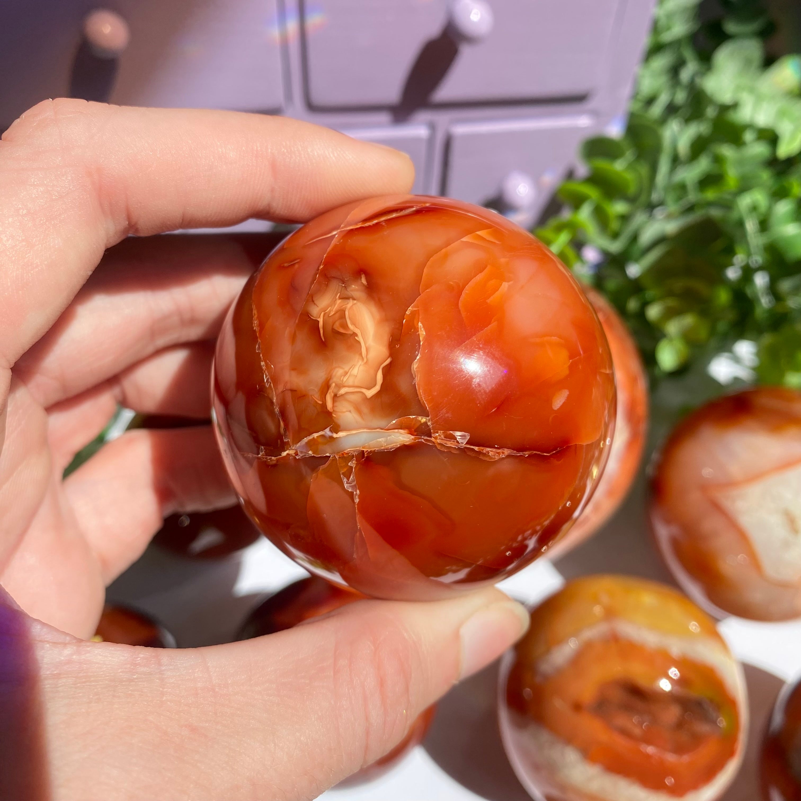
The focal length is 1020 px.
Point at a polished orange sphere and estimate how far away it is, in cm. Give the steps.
Pixel: (412, 397)
Edge pixels: (296, 231), (527, 561)
Apparent span = sqrt((527 - 296)^2 + (561 - 231)^2) = 403 px
Actual span: about 6.3 cm
Distance from the camera = focal length * actual span / apparent span = 1020 * 6.3 / 403 = 15.9 cm
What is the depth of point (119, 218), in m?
0.195
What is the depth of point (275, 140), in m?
0.204
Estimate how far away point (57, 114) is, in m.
0.184
